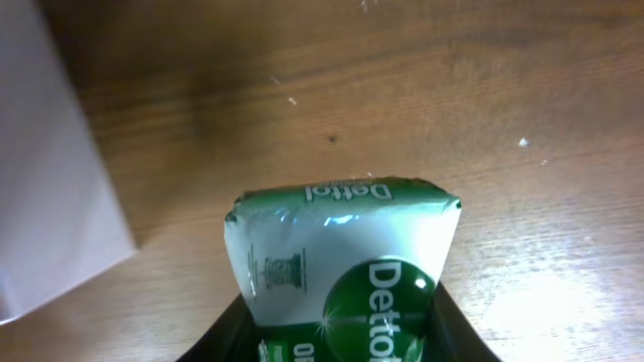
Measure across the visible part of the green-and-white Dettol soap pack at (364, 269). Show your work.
True span ≈ 4.5 cm
Edges: (233, 269), (441, 269)
Span in pixels = 441 − 233 = 208 px
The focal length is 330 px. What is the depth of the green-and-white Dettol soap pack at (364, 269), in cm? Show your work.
Distance = focal length × true span ÷ span in pixels = 330 × 4.5 ÷ 208 = 7.1 cm
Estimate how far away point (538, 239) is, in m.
0.215
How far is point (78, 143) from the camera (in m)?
0.221
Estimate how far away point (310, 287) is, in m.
0.069
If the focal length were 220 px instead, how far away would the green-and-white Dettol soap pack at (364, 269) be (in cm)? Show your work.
Distance = focal length × true span ÷ span in pixels = 220 × 4.5 ÷ 208 = 4.8 cm
